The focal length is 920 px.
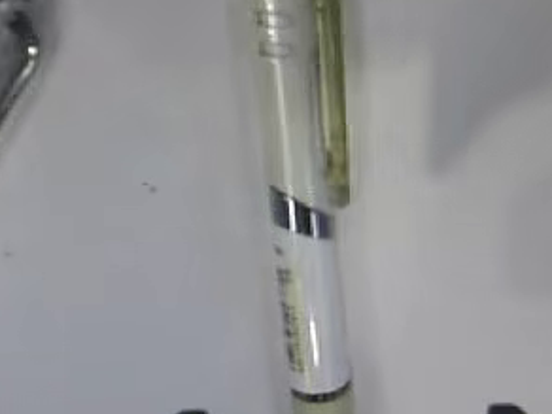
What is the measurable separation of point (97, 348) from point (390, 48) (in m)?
0.081

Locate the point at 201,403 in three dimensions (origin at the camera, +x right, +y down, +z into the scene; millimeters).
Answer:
(-15, 40, 187)

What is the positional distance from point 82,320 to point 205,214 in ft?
0.107

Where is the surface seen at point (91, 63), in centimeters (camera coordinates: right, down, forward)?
(-3.2, -2.5, 16.8)

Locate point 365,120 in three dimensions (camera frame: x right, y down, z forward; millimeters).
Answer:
(16, -16, 169)

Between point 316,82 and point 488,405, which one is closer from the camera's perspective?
point 316,82

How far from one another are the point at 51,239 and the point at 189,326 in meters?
0.031

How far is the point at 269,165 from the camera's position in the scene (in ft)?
0.555

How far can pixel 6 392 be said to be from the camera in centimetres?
18.8

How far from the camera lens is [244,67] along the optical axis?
0.548 ft

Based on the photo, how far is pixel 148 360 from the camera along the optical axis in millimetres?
185

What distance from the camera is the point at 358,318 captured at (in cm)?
18.0

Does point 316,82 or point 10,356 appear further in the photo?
point 10,356

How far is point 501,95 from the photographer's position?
16.6 cm

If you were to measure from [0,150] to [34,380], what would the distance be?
47 millimetres

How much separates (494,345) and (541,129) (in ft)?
0.144

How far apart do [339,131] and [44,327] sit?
0.227 feet

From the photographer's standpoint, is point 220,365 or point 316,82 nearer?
point 316,82

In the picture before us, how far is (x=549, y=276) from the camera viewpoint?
176 mm

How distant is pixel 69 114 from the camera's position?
17.1 cm

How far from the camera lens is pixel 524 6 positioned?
0.530ft
